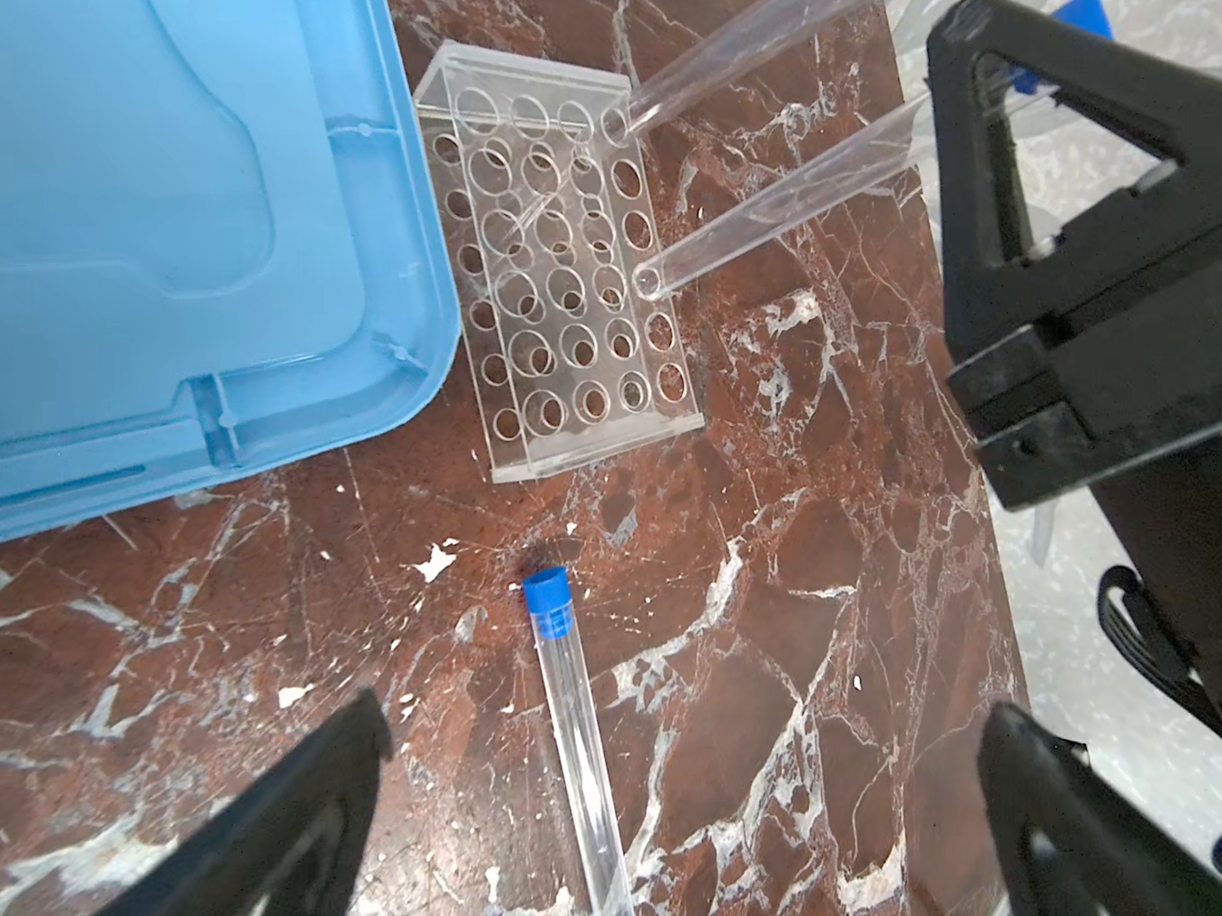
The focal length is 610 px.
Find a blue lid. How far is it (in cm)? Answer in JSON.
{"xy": [545, 588], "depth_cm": 21.3}
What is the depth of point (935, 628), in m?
0.395
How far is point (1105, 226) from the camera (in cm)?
11.5
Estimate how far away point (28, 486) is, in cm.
14.1
